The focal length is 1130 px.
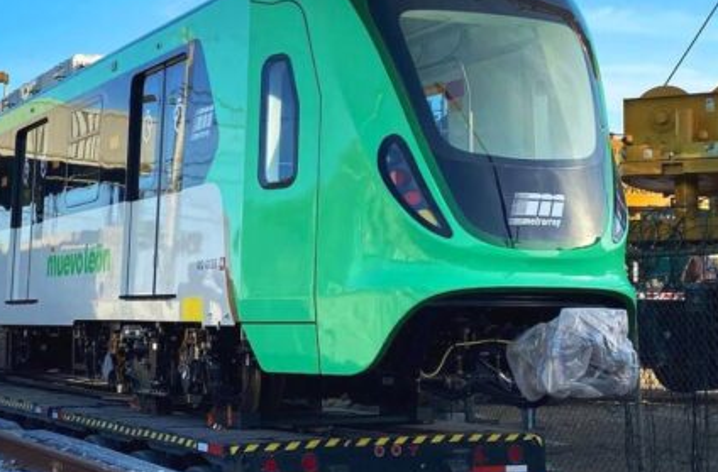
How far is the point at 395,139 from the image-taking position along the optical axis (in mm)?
6377

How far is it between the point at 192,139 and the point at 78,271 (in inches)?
85.7

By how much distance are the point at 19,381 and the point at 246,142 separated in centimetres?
683

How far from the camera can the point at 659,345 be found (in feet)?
34.5

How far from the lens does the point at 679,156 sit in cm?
1199

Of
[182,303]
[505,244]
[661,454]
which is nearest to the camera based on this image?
[505,244]

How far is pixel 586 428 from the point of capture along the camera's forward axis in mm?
12531

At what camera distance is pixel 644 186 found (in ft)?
41.2

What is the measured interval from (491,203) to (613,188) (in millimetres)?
1003

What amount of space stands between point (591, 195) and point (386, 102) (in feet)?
4.49

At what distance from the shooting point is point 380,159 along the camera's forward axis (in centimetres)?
636

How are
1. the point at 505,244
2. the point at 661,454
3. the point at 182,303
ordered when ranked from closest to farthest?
1. the point at 505,244
2. the point at 182,303
3. the point at 661,454

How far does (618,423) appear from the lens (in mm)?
12576

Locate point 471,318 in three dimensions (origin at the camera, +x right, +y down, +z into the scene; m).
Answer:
(0.68, 0.50, 6.92)

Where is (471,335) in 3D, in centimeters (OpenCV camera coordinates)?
(69, 62, 708)

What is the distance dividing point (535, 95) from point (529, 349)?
4.98 feet

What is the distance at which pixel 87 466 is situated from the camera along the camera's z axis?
22.9 ft

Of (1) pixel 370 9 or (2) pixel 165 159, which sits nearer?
(1) pixel 370 9

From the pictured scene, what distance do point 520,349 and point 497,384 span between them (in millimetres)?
368

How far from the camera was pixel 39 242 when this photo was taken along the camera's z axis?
10204 millimetres

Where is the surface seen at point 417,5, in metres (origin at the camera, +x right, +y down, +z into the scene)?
(0.34, -1.35, 6.72)

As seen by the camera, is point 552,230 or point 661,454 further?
point 661,454

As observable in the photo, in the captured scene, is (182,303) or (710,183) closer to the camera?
(182,303)
